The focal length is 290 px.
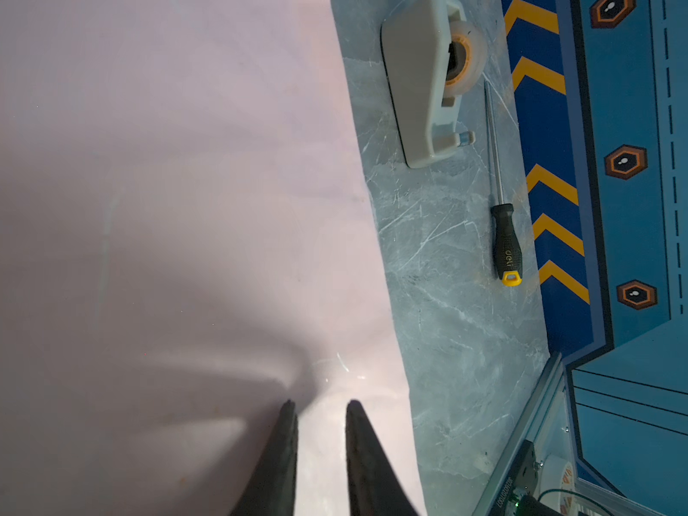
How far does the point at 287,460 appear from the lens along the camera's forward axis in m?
0.070

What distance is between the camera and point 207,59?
0.077 metres

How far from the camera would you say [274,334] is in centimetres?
9.0

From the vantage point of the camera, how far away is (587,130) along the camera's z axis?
18.65 inches

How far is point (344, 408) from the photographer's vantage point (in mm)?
111

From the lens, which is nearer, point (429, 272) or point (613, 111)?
point (429, 272)

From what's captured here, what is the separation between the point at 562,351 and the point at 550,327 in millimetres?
47

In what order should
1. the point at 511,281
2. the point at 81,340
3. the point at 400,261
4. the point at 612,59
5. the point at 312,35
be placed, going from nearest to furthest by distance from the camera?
the point at 81,340
the point at 312,35
the point at 400,261
the point at 511,281
the point at 612,59

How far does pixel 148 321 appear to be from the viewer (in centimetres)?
6.6

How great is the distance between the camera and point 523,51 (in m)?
0.492

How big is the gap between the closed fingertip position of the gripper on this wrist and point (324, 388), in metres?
0.011

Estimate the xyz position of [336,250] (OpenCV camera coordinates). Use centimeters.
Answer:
(-0.3, -0.3, 10.9)

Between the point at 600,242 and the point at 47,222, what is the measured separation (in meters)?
0.660

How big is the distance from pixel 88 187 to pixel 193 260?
0.086ft

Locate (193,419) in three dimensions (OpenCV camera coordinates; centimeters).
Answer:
(-3.9, 3.9, 7.3)

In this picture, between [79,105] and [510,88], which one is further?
[510,88]

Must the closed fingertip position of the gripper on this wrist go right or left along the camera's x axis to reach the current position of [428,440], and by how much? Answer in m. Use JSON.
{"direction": "right", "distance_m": 0.089}

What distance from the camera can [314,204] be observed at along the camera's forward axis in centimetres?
10.2

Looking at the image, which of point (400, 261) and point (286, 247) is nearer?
point (286, 247)

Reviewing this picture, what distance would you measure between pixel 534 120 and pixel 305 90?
1.817 feet

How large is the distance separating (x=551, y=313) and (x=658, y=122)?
1.050ft

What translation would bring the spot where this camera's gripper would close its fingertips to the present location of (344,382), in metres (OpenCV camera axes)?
(0.008, -0.005, 0.016)

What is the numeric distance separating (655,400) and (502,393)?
33.2 centimetres

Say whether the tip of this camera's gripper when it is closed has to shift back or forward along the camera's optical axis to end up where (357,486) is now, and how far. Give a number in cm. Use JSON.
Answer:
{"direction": "back", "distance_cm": 2.3}

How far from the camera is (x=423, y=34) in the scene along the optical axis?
0.225 meters

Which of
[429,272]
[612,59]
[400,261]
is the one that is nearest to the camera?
[400,261]

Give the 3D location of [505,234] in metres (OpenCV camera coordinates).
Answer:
(0.201, -0.028, 0.380)
